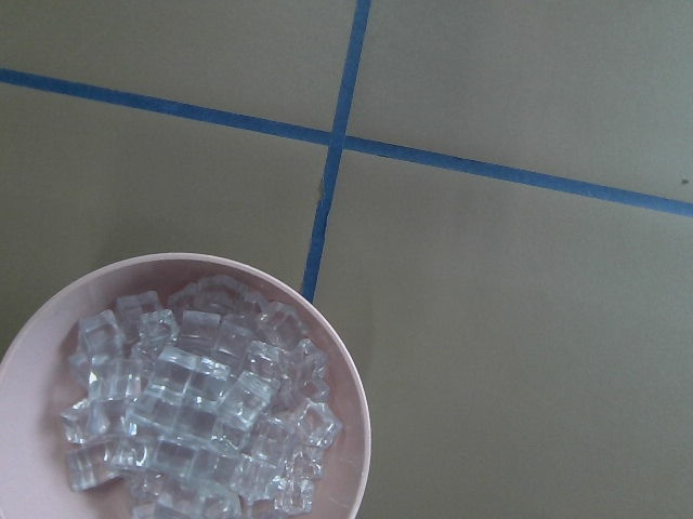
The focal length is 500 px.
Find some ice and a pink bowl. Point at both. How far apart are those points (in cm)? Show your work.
Ice: at (90, 470), depth ≈ 30.2 cm
Pink bowl: at (37, 386), depth ≈ 28.6 cm
Offset across the image ≈ 6.0 cm
Depth offset = 30.2 − 28.6 = 1.6 cm
Distance = √(offset across the image² + depth offset²) = √(6.0² + 1.6²) = 6.2 cm
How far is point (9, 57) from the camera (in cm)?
35.4
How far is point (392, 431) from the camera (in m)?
0.366
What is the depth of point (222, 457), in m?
0.301
